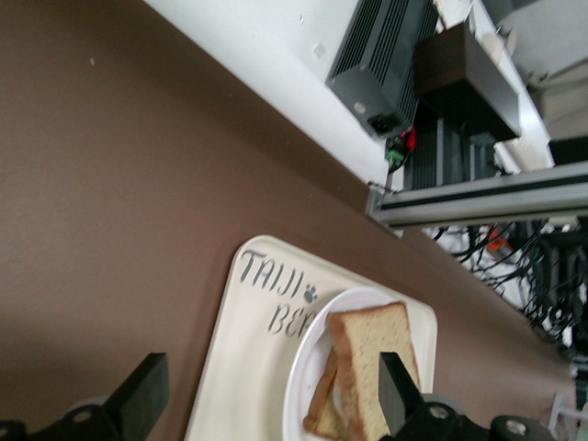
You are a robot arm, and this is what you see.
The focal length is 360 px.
Work out how far left or right the white plate near (315,346) is from the claw. Answer: 2.9 centimeters right
how far forward along the gripper's pointing direction is the white plate near (315,346) relative to the finger tips Answer: 20.7 centimeters
